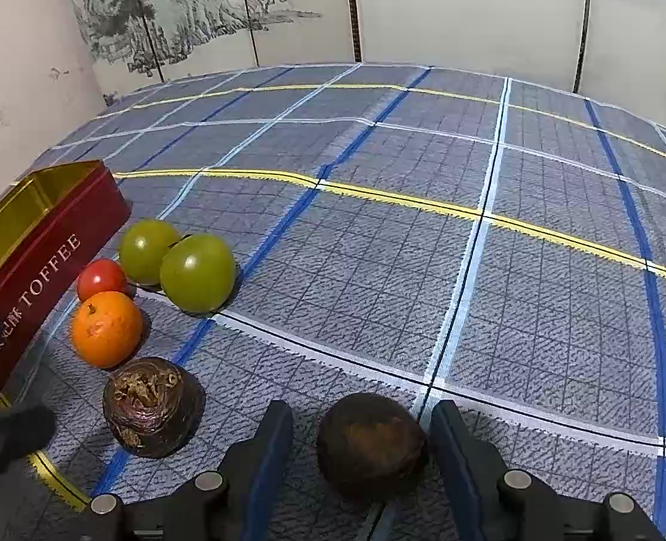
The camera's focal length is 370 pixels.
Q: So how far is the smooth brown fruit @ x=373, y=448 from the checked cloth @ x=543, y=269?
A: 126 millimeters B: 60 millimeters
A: A: 126 millimeters
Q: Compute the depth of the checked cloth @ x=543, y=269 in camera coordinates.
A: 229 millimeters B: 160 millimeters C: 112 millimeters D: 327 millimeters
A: B: 160 millimeters
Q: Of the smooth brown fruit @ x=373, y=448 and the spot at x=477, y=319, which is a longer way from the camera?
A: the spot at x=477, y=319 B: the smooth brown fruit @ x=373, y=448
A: A: the spot at x=477, y=319
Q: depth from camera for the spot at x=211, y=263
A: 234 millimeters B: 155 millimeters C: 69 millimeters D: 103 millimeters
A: B: 155 millimeters
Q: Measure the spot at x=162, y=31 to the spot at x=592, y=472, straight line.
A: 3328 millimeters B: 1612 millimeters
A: B: 1612 millimeters
